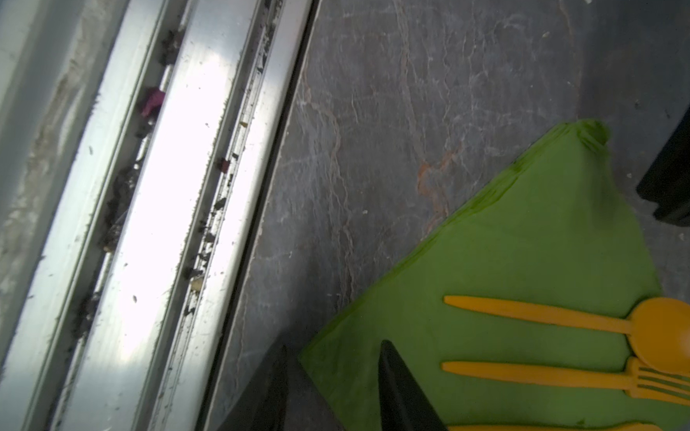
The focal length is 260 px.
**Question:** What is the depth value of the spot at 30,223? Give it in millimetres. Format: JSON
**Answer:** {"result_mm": 76}

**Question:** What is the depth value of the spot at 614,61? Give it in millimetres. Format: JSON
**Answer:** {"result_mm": 175}

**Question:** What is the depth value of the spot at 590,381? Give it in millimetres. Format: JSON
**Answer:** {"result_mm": 149}

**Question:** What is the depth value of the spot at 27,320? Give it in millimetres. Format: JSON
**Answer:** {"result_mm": 77}

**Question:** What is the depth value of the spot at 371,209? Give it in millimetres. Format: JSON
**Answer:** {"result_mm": 116}

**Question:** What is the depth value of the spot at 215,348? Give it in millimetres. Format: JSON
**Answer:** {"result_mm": 95}

